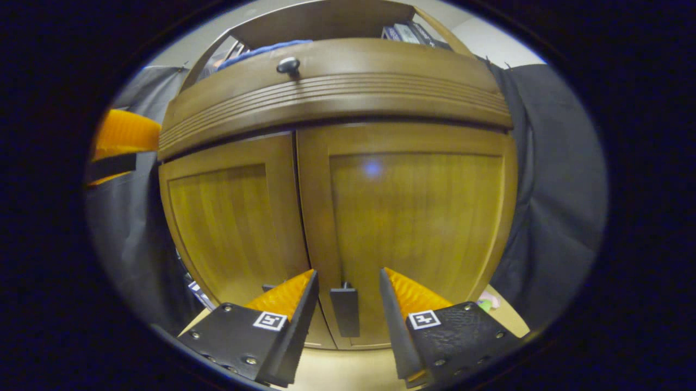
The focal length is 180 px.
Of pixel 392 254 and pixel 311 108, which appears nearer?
pixel 311 108

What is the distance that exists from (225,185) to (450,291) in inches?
14.05

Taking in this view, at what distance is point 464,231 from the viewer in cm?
17.7

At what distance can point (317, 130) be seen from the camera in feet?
0.478

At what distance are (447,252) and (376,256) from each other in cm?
9.4

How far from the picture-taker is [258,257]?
18.5 centimetres

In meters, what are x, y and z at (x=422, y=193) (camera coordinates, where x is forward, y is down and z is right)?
(0.164, -0.007, 0.074)

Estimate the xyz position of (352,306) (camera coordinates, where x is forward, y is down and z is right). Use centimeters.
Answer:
(18.5, 15.5, 0.5)

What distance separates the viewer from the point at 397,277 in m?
0.125

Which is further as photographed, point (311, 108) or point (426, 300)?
point (311, 108)

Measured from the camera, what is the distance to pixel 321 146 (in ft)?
0.491

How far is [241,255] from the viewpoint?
0.185 meters

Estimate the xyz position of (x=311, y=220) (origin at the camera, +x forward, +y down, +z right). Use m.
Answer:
(0.172, 0.024, -0.037)

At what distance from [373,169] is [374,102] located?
7.3cm

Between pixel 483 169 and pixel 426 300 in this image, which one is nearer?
pixel 426 300

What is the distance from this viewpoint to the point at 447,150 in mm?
148

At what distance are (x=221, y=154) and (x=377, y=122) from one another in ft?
0.554

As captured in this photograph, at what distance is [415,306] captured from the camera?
7.8 centimetres

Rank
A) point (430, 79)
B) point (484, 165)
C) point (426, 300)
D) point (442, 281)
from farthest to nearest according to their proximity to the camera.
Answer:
point (442, 281) > point (484, 165) > point (430, 79) > point (426, 300)

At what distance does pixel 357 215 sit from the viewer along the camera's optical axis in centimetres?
17.2

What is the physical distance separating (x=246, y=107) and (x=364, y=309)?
33.2 centimetres

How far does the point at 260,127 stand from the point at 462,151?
208mm

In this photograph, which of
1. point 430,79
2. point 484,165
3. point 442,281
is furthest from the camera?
point 442,281
